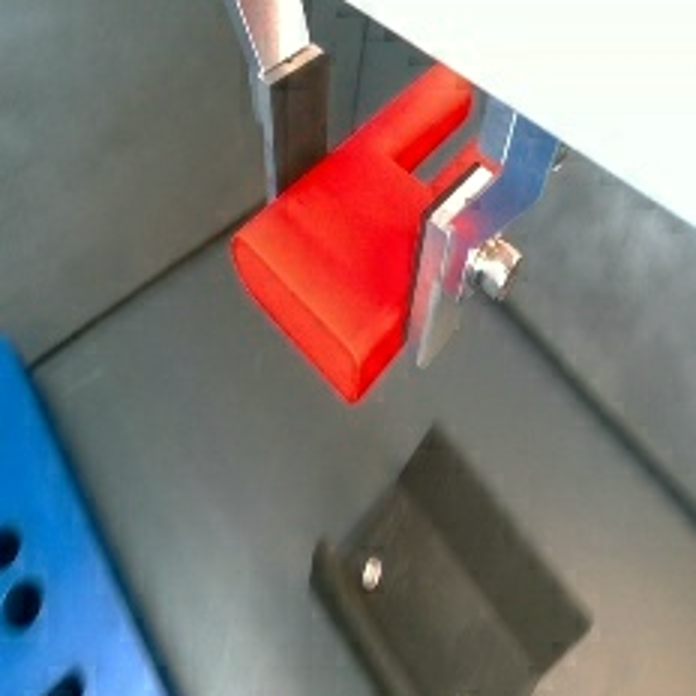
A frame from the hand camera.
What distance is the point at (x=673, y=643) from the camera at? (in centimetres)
29.9 centimetres
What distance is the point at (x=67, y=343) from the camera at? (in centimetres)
32.7 centimetres
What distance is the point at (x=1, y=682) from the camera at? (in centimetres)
20.5 centimetres
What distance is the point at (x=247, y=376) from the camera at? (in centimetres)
33.8 centimetres
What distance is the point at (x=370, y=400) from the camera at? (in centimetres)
34.2 centimetres
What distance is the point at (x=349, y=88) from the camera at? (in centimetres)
42.9 centimetres
